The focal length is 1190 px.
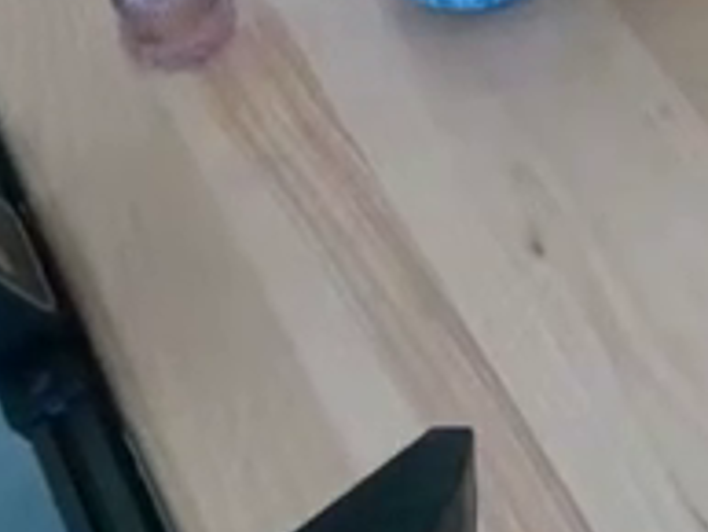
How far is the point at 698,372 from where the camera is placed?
1.045 ft

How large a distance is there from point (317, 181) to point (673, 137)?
0.110m

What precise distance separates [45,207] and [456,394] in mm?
151

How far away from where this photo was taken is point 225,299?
0.368 metres

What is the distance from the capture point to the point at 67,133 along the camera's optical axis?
0.410 m

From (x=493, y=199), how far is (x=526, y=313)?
3.9 centimetres

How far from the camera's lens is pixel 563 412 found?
32.4 cm

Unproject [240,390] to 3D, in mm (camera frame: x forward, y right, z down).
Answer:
(354, -31, 36)

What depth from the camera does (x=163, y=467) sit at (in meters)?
0.350

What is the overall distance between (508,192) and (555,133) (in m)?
0.024

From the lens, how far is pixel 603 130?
358mm

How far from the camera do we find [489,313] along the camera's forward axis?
1.124 feet

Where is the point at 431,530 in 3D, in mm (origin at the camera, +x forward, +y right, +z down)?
(83, 6, 18)

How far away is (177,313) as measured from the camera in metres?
0.370

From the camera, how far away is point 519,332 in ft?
1.109

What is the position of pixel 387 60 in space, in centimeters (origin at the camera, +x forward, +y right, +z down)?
(39.0, 1.2, -6.6)
